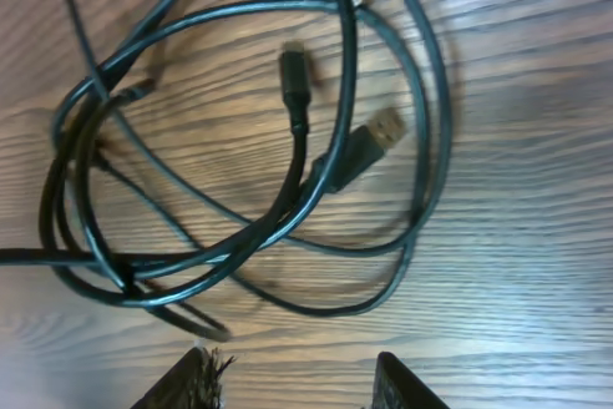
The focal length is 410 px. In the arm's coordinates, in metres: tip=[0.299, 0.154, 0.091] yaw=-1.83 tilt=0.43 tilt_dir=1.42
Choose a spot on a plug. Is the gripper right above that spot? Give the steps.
Plug: at (374, 137)
Spot straight below the gripper: (396, 208)
Gap right in the image ~ -0.010 m
Gap up in the image ~ 0.030 m
Image right, in the arm's axes = (cos(yaw), sin(yaw)) = (cos(-1.83), sin(-1.83)) = (-0.256, -0.967)
Image up, in the arm's axes = (-sin(yaw), cos(yaw)) = (0.967, -0.256)
Move = gap right * image right + gap up * image up = -0.010 * (-0.256, -0.967) + 0.030 * (0.967, -0.256) = (0.032, 0.002) m
Target = tip + move = (0.299, 0.154) + (0.032, 0.002) = (0.331, 0.156) m
Distance to move = sqrt(0.032**2 + 0.002**2) = 0.032 m
Lined up (within 0.02 m)? 0.032 >= 0.02, so no
